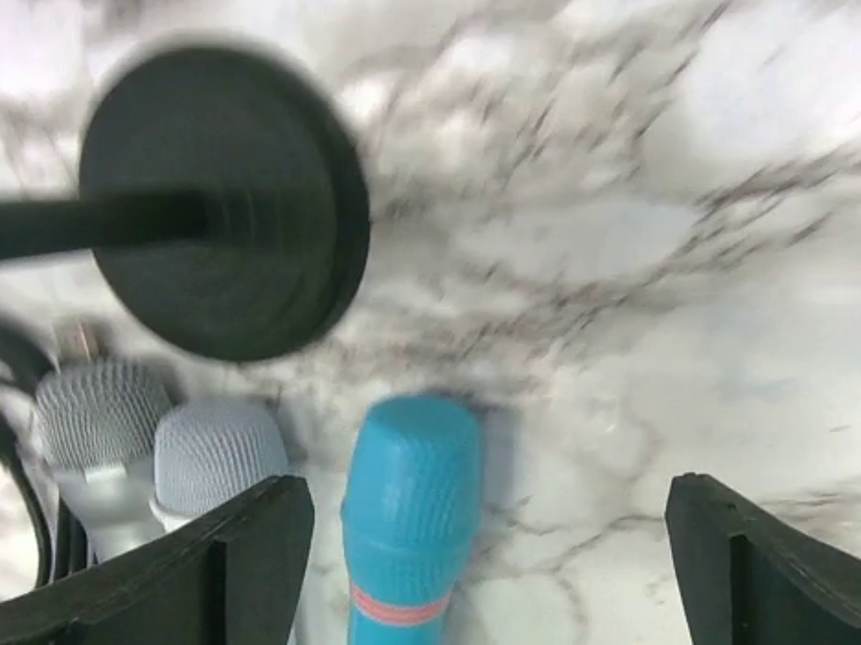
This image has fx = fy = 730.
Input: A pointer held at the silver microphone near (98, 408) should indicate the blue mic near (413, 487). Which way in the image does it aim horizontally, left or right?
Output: Right
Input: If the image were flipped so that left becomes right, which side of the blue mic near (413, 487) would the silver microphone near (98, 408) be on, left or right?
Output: Right
